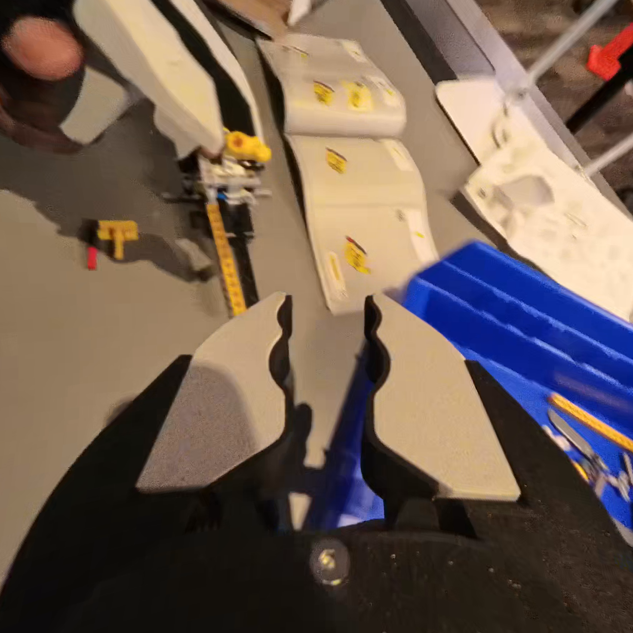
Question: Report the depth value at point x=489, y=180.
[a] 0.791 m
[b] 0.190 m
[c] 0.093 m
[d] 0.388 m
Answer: [d]

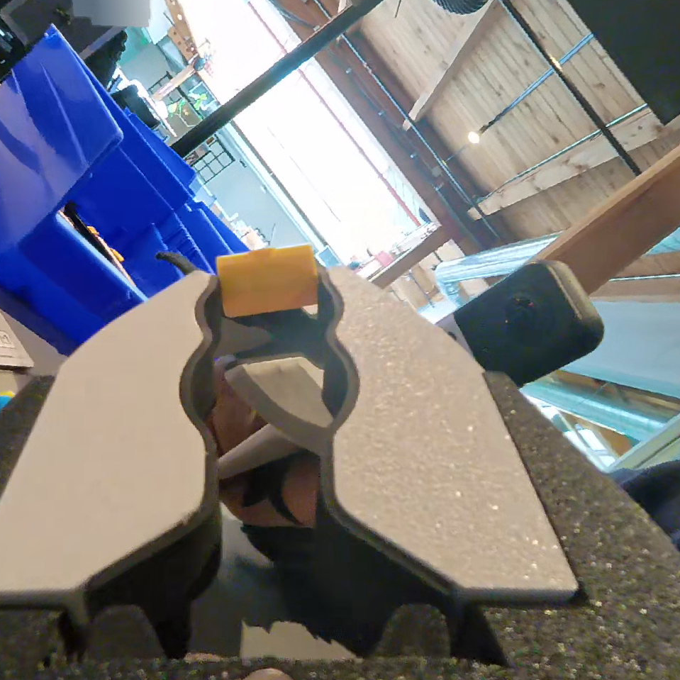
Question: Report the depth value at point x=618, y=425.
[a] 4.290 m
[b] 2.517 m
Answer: [a]

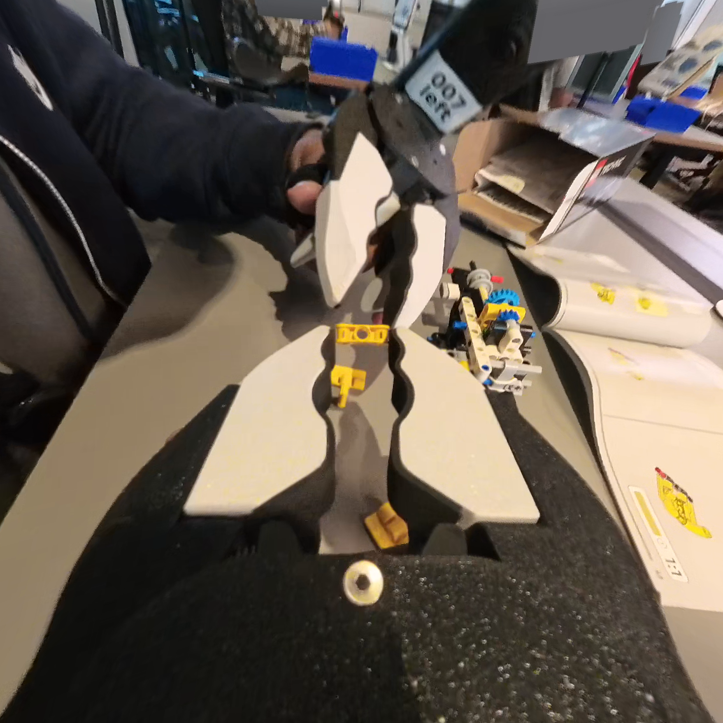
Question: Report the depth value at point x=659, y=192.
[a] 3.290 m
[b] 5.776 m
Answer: [a]

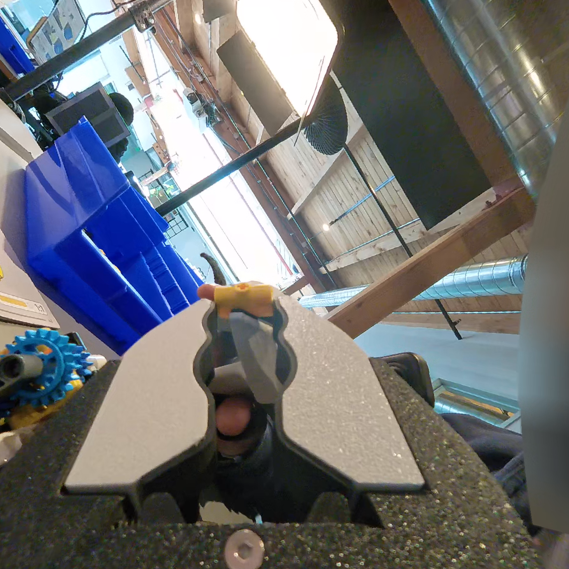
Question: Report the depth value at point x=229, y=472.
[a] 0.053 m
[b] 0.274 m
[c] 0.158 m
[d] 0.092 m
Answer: [b]

